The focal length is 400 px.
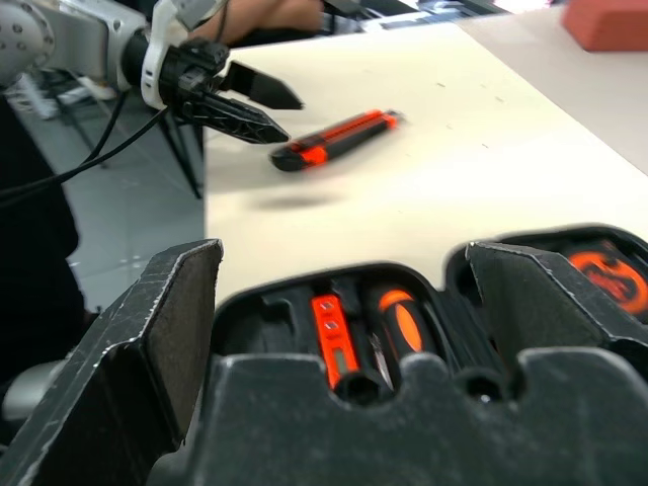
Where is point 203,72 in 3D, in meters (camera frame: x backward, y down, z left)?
(-0.330, -0.140, 0.097)

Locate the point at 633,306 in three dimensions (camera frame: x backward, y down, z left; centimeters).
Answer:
(-22.8, 3.7, -17.9)

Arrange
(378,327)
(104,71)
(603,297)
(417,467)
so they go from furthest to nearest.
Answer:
(104,71) → (378,327) → (603,297) → (417,467)

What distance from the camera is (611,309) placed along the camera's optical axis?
0.062m

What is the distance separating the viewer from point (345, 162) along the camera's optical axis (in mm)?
398

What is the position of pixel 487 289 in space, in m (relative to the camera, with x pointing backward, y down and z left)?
(-0.093, 0.011, -0.039)

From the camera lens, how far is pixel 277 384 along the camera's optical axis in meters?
0.050

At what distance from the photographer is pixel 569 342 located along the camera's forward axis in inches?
2.51

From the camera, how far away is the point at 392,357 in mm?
224

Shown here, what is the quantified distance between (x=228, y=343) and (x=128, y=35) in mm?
262

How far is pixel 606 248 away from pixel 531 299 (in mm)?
237

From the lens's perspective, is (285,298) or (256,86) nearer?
(285,298)

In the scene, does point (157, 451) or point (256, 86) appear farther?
point (256, 86)

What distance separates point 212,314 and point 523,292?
6.6cm

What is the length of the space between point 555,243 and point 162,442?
0.271m

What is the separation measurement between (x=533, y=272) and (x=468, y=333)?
0.161 meters

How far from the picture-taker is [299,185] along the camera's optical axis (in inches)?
14.75

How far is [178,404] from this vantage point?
67 millimetres

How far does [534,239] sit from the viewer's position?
26.6cm

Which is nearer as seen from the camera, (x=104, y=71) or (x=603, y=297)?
(x=603, y=297)

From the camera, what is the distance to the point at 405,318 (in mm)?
234

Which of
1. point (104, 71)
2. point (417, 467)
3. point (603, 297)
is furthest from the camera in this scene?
point (104, 71)
